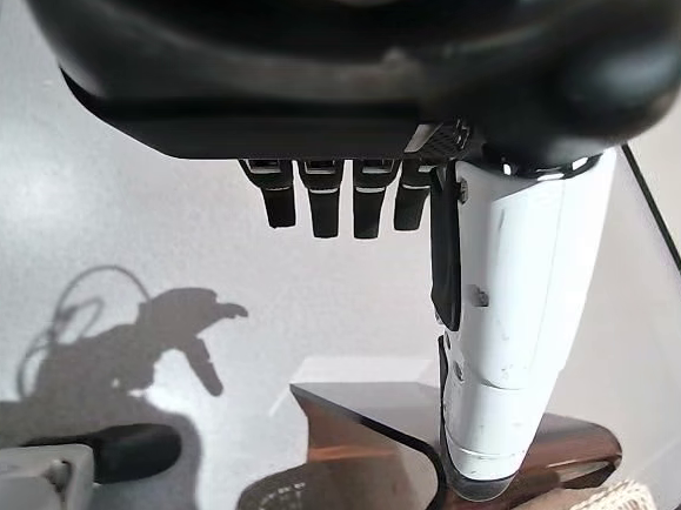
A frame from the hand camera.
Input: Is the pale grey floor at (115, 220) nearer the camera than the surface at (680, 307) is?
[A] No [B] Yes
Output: B
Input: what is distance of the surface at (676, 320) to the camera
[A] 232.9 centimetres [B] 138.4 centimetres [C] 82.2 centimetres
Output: B
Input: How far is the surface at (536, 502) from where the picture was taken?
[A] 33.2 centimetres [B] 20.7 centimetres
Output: A
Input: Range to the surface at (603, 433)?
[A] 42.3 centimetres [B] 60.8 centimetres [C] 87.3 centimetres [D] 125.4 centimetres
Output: A
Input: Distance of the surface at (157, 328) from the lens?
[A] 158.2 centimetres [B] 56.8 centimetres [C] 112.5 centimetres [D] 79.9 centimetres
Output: B
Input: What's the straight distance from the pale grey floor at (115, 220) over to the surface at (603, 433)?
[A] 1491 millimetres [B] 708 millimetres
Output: B
